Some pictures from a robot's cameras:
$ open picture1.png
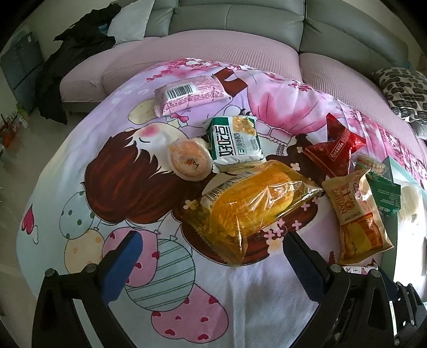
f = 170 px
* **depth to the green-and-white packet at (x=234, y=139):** 17.4 cm
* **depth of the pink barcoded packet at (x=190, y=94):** 19.8 cm
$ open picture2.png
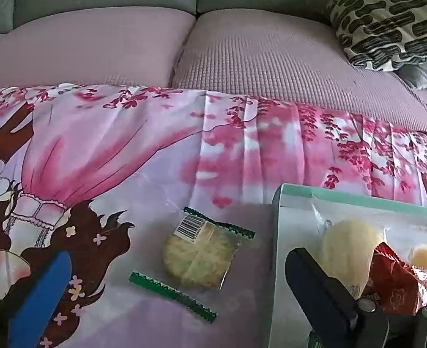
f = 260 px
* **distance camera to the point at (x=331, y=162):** 27.2 cm
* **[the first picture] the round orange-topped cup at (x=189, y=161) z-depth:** 16.4 cm
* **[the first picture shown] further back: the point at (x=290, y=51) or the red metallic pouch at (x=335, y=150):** The point at (x=290, y=51)
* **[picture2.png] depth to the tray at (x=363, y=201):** 21.5 cm
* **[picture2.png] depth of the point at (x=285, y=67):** 41.5 cm
